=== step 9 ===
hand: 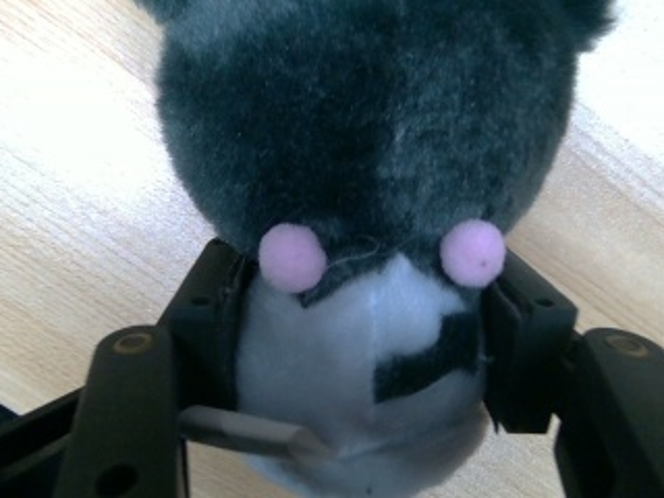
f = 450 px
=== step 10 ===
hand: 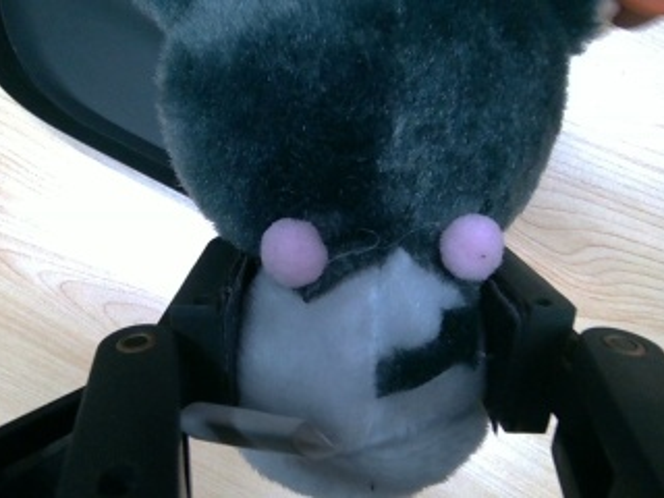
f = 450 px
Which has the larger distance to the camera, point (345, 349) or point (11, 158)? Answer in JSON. {"answer": "point (11, 158)"}
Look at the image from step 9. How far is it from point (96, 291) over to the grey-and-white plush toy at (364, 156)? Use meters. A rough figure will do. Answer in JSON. {"answer_m": 0.09}
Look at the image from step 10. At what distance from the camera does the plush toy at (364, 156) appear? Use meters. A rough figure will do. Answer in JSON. {"answer_m": 0.06}
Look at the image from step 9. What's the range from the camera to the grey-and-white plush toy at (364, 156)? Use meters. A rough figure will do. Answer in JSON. {"answer_m": 0.06}
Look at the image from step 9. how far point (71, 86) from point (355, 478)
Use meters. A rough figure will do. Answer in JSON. {"answer_m": 0.11}
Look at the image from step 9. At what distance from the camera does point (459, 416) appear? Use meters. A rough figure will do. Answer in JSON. {"answer_m": 0.07}
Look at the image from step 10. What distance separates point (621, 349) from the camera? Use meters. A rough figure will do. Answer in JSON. {"answer_m": 0.07}
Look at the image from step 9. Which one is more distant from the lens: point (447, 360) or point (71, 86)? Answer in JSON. {"answer": "point (71, 86)"}
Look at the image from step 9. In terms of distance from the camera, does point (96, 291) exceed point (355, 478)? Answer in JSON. {"answer": true}
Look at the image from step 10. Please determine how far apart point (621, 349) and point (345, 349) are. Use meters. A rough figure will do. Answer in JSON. {"answer_m": 0.04}
